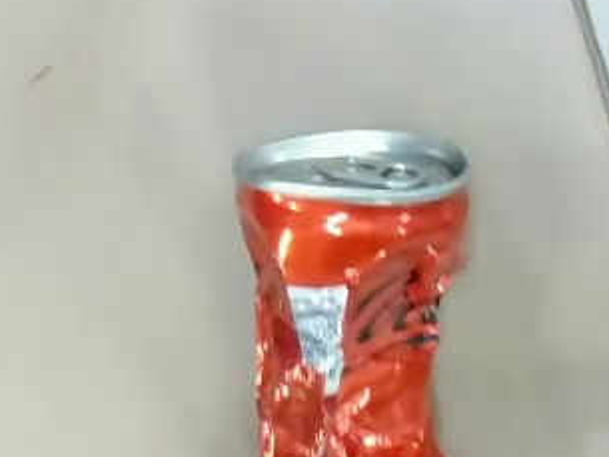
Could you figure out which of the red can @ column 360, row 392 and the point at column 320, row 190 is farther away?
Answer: red can @ column 360, row 392
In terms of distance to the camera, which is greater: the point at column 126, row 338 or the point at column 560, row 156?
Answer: point at column 126, row 338
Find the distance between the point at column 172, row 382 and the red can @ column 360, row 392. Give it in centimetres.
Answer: 7.4
